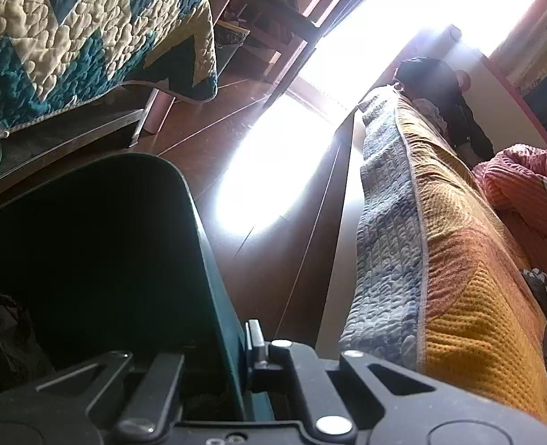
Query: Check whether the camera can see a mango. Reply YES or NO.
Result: NO
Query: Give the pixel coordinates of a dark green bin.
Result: [73, 260]
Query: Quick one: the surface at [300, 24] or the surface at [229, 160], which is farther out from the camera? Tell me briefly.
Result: The more distant is the surface at [300, 24].
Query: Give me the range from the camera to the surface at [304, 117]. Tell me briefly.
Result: 1528 mm or so.
